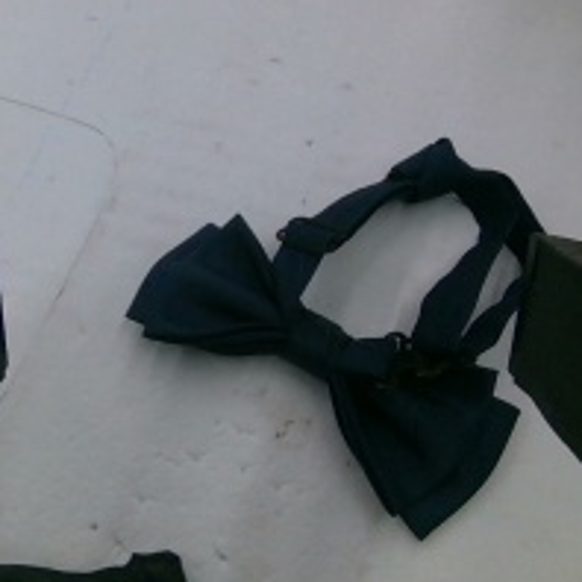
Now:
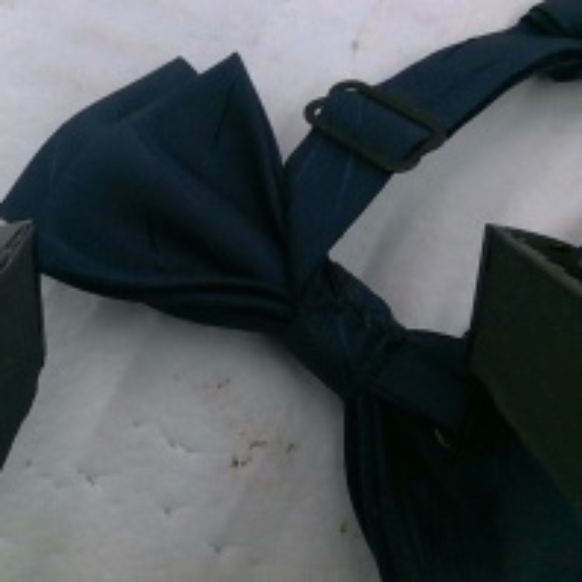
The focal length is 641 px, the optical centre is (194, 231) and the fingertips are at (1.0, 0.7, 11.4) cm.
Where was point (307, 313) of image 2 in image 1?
[294, 334]
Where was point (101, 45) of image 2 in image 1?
[166, 223]
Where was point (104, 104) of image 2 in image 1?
[173, 252]
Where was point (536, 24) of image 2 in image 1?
[393, 175]
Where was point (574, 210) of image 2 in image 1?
[441, 265]
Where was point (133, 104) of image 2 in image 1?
[189, 249]
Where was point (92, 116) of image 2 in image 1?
[168, 259]
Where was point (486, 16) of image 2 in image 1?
[373, 175]
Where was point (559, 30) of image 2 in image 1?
[404, 176]
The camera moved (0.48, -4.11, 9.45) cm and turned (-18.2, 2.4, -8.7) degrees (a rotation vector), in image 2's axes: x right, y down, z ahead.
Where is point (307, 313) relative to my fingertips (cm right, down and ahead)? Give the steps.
In image 1: (294, 334)
Lens distortion: small
With the camera's turn undone = (294, 334) rotated by (18.2, -2.4, 8.7) degrees = (265, 141)
Disparity in y = 141 - 313 = -172 px
Pixels from centre = 141 - 231 = -90 px
Depth = (focal length * move down - pixels from centre * move ahead) / disparity = (641 * (-4.11) - (-90) * 9.45) / (-172) = (-2634.51 - (-850.5)) / (-172) = -1784.01 / (-172) = 10.4 cm
Right of the camera = (x - centre x) * depth / focal length = (307 - 194) * 10.4 / 641 = 1.8 cm
Down from the camera = (y - centre y) * depth / focal length = (313 - 231) * 10.4 / 641 = 1.3 cm
From the fingertips = (right, down, depth) - fingertips = (1.8, 1.3, 10.4) - (1.0, 0.7, 11.4) = (0.8, 0.6, -1.0) cm
Between the fingers? yes
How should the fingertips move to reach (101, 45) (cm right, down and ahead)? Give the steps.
In image 1: (166, 223)
Lens distortion: small
With the camera's turn undone = (166, 223) rotated by (18.2, -2.4, 8.7) degrees = (154, 5)
Disparity in x = 154 - 101 = 53 px
Pixels from centre = 154 - 194 = -40 px
Depth = (focal length * move right - pixels from centre * move ahead) / disparity = (641 * 0.48 - (-40) * 9.45) / 53 = (307.68 - (-378)) / 53 = 685.68 / 53 = 12.9 cm
Right of the camera = (x - centre x) * depth / focal length = (101 - 194) * 12.9 / 641 = -1.9 cm
Down from the camera = (y - centre y) * depth / focal length = (45 - 231) * 12.9 / 641 = -3.7 cm
From the fingertips = (right, down, depth) - fingertips = (-1.9, -3.7, 12.9) - (1.0, 0.7, 11.4) = (-2.9, -4.4, 1.5) cm
Between the fingers? no
